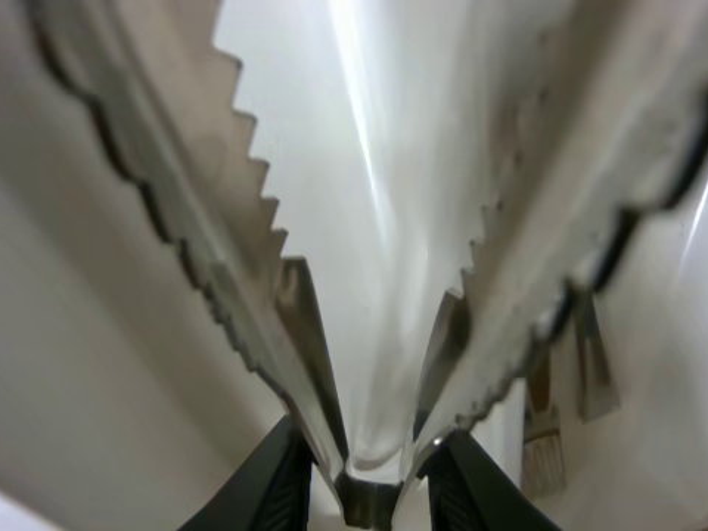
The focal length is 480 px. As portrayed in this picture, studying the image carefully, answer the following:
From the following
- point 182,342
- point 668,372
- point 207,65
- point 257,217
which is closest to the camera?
point 207,65

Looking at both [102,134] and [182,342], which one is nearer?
[102,134]

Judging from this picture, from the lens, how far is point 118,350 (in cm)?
12.7

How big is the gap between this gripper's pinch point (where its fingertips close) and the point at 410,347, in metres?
0.063

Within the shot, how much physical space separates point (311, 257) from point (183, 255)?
3.2 centimetres

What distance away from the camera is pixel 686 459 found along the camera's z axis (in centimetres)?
20.9

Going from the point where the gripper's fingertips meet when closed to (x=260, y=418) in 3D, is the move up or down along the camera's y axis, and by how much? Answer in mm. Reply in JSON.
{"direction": "down", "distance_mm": 19}

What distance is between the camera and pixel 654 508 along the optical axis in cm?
22.1

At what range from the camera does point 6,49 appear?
0.086 meters

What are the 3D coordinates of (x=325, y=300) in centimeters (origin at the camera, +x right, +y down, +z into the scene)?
(-0.8, 1.0, 13.8)

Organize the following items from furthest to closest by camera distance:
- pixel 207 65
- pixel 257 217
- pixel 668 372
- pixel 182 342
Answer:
pixel 668 372 > pixel 182 342 > pixel 257 217 > pixel 207 65

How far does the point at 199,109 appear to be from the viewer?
0.099 meters

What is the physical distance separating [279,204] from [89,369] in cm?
6.2

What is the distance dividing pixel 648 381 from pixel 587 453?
0.162 feet

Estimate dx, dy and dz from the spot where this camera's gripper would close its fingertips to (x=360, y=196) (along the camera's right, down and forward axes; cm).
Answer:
(-0.1, -5.1, 2.4)

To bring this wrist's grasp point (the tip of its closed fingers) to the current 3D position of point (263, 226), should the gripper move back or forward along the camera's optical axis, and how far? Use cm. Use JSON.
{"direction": "forward", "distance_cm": 2.3}

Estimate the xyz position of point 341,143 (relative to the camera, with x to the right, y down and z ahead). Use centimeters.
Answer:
(-0.3, -2.8, 10.9)

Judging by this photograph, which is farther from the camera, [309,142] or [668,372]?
[668,372]

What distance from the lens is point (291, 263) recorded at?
0.127 meters

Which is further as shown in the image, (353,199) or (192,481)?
(192,481)

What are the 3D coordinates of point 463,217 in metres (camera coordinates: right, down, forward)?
(0.030, -0.013, 0.129)

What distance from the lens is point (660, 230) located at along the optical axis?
155mm

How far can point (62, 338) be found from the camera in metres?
0.113

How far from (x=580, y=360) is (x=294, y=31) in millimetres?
161

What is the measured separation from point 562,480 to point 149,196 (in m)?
0.226

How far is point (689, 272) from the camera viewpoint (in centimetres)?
16.6
